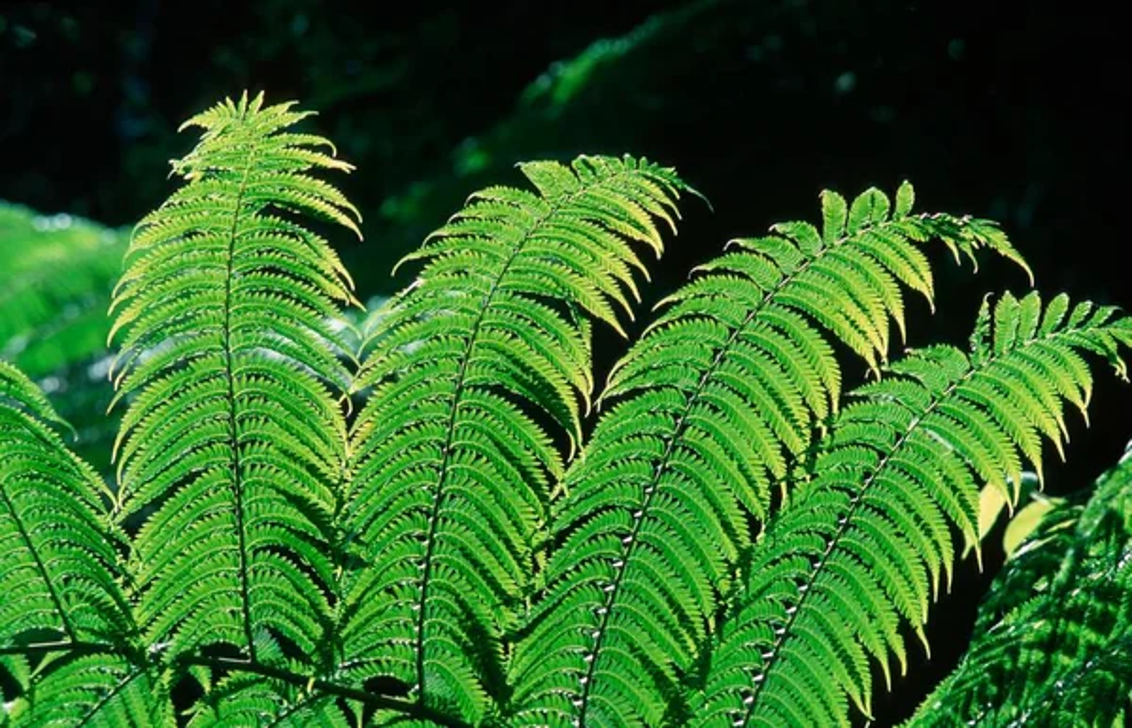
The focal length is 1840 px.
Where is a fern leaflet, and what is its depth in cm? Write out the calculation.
Location: (236, 391)
Edge pixels: (231, 645), (242, 102)
Apparent span = √((242 − 231)² + (645 − 102)²) = 543 px
Actual span ≈ 41.3 cm
Depth = focal length × actual span ÷ apparent span = 1840 × 41.3 ÷ 543 = 139.9 cm
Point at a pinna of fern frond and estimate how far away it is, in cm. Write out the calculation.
Location: (485, 412)
Edge pixels: (389, 672), (582, 157)
Apparent span = √((582 − 389)² + (672 − 157)²) = 550 px
Actual span ≈ 41.7 cm
Depth = focal length × actual span ÷ apparent span = 1840 × 41.7 ÷ 550 = 139.5 cm
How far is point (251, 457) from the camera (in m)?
1.392
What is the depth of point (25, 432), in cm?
139.0
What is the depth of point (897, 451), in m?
1.401
